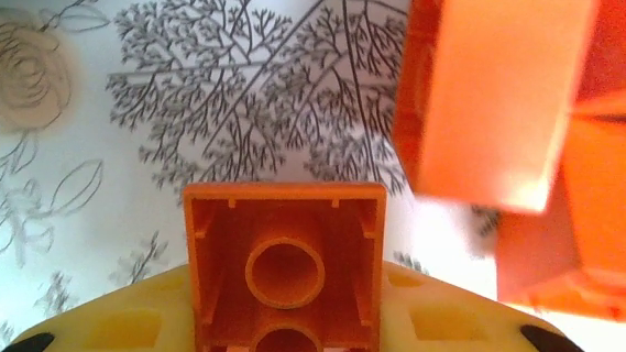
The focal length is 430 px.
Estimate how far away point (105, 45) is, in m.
0.10
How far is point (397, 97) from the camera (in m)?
0.09
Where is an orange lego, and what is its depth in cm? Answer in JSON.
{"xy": [285, 256], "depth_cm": 7.8}
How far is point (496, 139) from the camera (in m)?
0.06
